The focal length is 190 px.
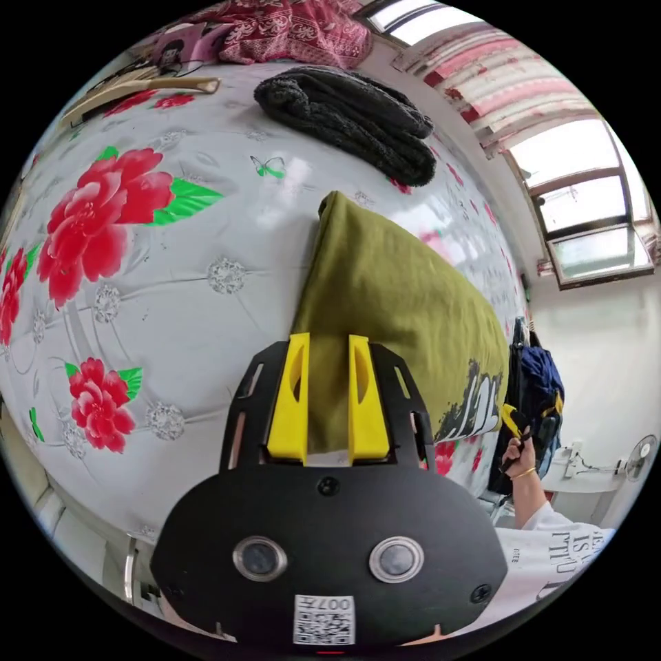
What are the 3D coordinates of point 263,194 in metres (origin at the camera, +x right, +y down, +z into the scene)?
(-0.075, -0.151, 0.165)

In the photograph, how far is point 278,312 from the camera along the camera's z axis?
16.6 cm

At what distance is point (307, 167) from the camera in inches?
7.81

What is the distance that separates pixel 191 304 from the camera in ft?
0.421

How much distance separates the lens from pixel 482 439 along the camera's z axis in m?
0.403

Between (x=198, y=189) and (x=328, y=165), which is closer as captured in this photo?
(x=198, y=189)

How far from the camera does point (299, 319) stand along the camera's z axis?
0.168 meters

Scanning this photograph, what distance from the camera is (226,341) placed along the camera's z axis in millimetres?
141

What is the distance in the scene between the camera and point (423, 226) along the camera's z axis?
32.2cm

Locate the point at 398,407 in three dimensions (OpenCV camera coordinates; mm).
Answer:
(28, 30, 76)

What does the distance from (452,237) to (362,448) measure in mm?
537

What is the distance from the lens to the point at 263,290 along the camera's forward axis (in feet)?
0.526

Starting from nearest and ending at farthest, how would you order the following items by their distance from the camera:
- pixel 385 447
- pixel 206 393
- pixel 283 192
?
1. pixel 385 447
2. pixel 206 393
3. pixel 283 192

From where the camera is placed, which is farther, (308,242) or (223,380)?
(308,242)

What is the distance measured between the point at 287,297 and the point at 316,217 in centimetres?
10.6

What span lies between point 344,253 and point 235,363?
132 millimetres

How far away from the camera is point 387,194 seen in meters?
0.279

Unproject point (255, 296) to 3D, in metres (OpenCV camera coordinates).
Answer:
(-0.068, -0.034, 0.156)

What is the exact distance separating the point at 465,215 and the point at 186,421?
2.880 ft

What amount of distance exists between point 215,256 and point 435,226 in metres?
0.430

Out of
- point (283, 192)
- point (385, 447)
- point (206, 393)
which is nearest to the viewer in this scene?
point (385, 447)

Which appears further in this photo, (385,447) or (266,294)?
(266,294)

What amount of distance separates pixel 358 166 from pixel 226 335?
1.094 ft
